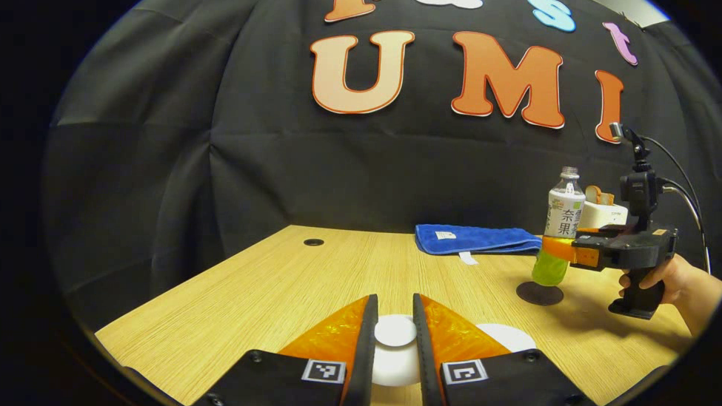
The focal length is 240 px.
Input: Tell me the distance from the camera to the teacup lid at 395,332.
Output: Close to 10.5 cm.
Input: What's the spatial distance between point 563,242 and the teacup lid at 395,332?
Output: Roughly 31.8 cm.
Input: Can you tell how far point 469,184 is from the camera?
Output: That's 62.6 cm.
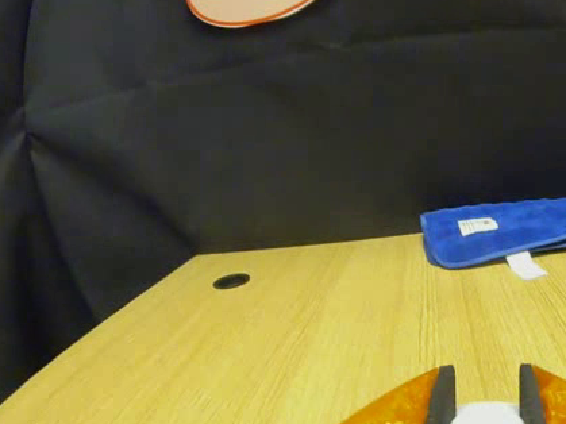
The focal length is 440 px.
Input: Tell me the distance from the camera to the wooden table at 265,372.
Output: Close to 37.6 cm.
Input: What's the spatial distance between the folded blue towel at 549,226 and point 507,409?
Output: Roughly 48.3 cm.
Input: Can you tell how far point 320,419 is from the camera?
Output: That's 29.3 cm.
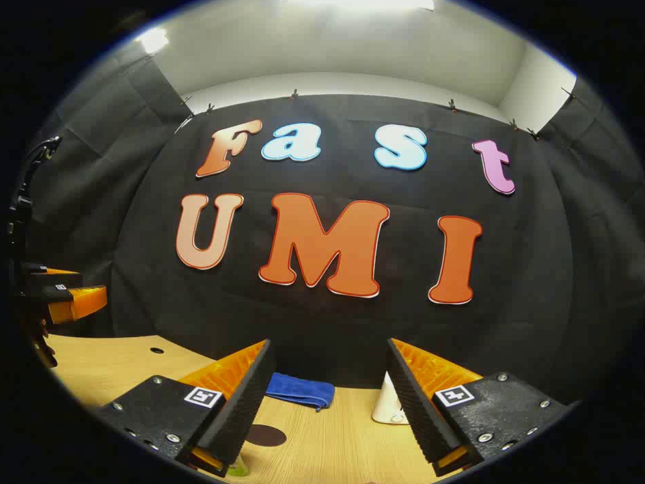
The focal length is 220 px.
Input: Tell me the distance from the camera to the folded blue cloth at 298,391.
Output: Close to 48.6 cm.
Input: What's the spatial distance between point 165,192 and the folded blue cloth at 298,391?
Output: Roughly 108.1 cm.
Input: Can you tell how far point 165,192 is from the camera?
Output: That's 84.0 cm.
